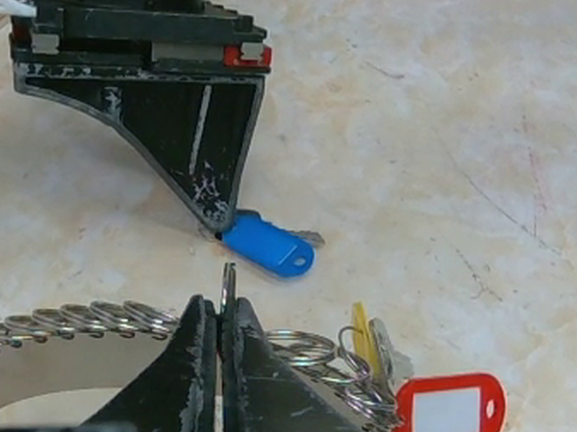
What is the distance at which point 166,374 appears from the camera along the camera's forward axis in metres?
0.098

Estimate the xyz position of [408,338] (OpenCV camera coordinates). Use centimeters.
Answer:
(5.0, 5.2, 28.9)

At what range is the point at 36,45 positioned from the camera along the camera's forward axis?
0.225 m

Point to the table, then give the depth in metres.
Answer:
(552, 75), 0.407 metres

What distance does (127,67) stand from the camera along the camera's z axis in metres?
0.253

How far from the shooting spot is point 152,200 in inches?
13.44

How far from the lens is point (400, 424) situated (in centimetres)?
17.2

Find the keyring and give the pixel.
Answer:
[304, 349]

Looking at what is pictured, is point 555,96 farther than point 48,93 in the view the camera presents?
Yes

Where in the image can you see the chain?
(48, 325)

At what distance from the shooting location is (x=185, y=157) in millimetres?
291

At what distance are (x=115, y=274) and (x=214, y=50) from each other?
4.66 inches

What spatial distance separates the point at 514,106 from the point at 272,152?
140mm

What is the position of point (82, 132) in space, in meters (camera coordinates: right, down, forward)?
(-0.119, -0.048, 0.377)

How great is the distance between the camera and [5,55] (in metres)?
0.427

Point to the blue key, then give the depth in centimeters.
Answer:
(268, 246), 30.7 centimeters

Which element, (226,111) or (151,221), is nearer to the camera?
(226,111)

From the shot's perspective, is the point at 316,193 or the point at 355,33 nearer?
the point at 316,193

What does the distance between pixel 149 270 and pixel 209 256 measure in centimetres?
2.9

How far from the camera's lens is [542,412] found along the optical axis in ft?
0.881

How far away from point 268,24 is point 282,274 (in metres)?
0.208

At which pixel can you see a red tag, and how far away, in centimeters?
[451, 412], 18.9 centimeters
